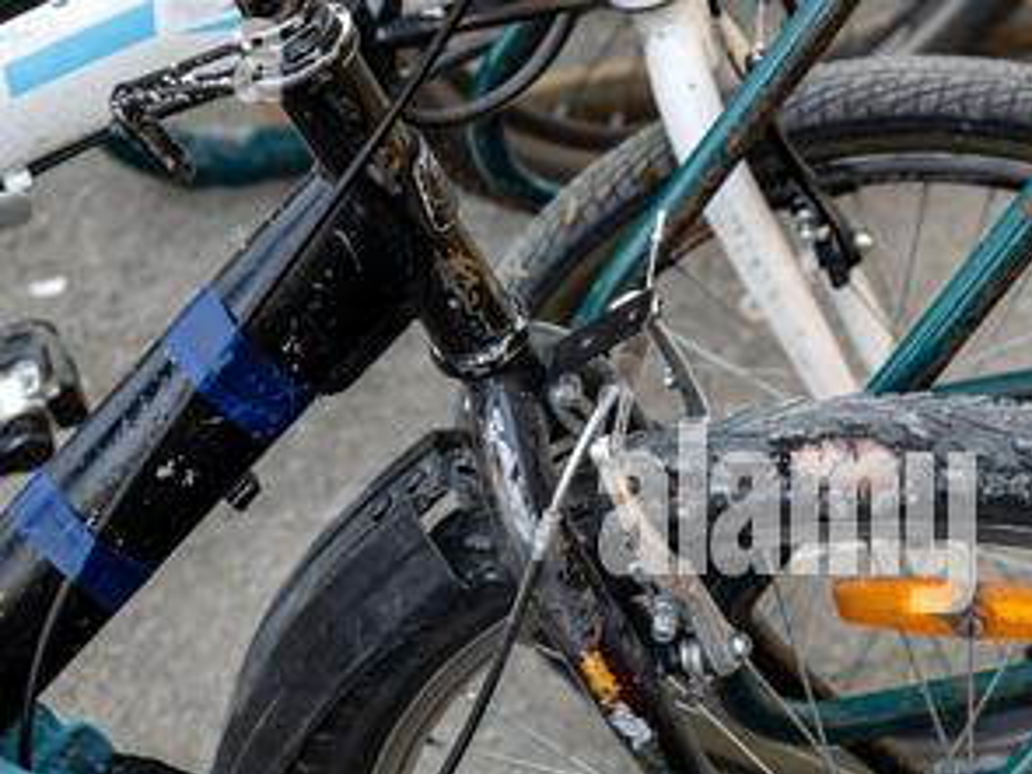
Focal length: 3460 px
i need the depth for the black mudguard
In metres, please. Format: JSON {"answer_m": 1.71}
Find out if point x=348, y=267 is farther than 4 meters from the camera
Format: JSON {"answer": false}
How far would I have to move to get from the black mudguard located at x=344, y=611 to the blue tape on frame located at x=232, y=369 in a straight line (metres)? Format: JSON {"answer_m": 0.15}
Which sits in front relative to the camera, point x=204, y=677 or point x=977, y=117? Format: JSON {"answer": "point x=977, y=117"}
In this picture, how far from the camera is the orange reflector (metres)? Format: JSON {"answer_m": 1.84}
